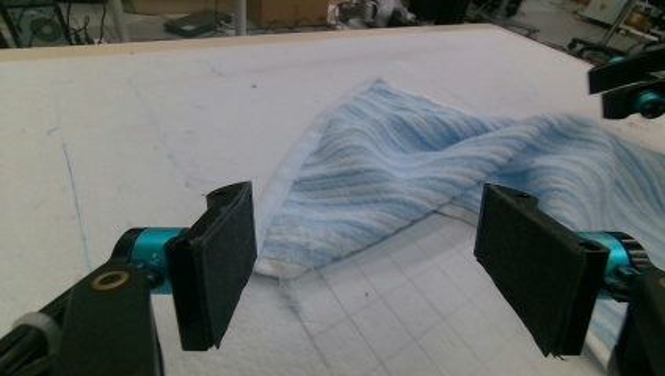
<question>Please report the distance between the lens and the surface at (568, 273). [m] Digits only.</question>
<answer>0.066</answer>
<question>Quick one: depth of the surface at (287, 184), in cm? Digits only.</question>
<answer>20.9</answer>
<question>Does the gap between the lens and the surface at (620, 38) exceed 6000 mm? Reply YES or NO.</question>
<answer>NO.</answer>
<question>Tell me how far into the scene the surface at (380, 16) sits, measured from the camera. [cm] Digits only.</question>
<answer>231.4</answer>
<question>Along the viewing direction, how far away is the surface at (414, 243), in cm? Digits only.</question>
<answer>19.2</answer>
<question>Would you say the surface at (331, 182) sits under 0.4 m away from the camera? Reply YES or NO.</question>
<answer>YES.</answer>
